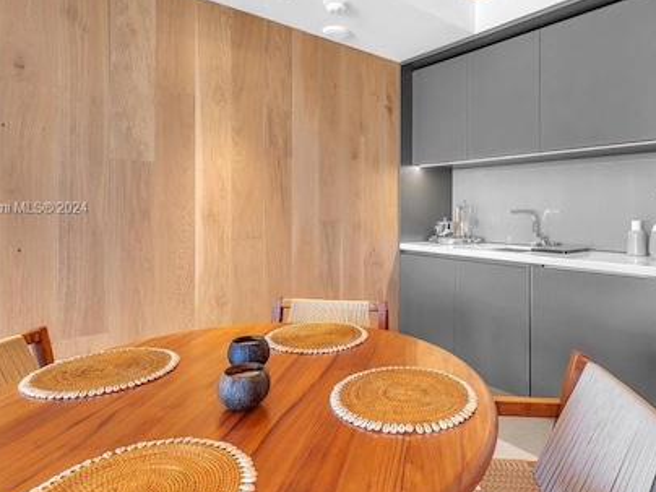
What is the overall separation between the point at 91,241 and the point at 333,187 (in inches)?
56.3

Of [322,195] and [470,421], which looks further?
[322,195]

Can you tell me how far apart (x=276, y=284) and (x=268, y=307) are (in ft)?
0.47

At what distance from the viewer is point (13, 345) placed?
1533 millimetres

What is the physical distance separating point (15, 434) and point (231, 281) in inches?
64.9

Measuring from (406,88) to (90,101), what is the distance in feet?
7.24

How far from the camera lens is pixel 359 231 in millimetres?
3194

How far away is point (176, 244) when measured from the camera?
8.10 feet

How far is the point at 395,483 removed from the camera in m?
0.76

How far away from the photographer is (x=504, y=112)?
2.71 m

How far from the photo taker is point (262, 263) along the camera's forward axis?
2.77 meters

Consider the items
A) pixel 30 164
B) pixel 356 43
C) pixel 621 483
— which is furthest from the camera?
pixel 356 43

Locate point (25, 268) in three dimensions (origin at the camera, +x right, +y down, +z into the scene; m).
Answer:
(-1.25, 0.08, 2.12)

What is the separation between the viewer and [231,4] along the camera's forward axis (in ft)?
8.14

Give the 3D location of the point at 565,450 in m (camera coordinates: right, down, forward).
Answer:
(0.60, 0.51, 1.06)

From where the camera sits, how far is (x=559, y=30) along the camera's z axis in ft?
7.58

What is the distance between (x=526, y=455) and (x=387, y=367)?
141 centimetres

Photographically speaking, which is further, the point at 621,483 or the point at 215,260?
the point at 215,260

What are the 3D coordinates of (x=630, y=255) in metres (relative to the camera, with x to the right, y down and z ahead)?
(1.84, 0.06, 2.39)

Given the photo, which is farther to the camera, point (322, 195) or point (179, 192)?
point (322, 195)

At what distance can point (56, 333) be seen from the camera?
2.20m

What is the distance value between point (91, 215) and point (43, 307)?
0.44 m

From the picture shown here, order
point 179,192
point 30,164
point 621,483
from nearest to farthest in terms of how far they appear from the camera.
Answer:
point 621,483, point 30,164, point 179,192
